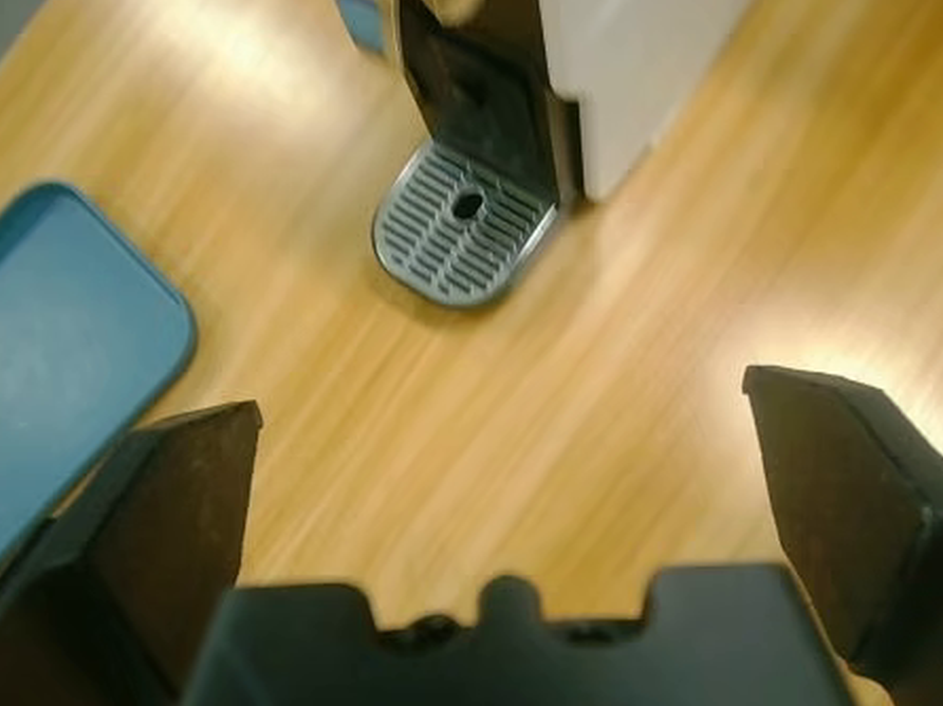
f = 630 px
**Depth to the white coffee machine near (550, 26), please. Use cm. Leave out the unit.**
20.2

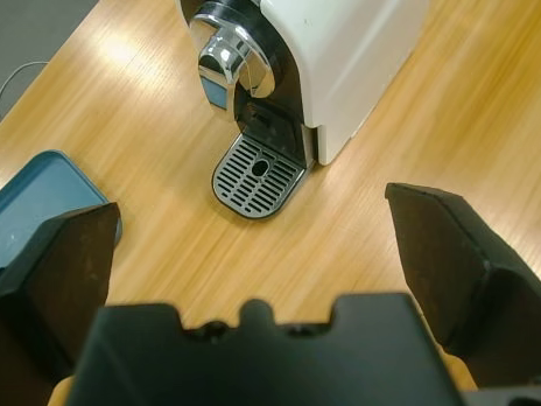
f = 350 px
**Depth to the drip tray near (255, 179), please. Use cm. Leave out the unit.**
35.6

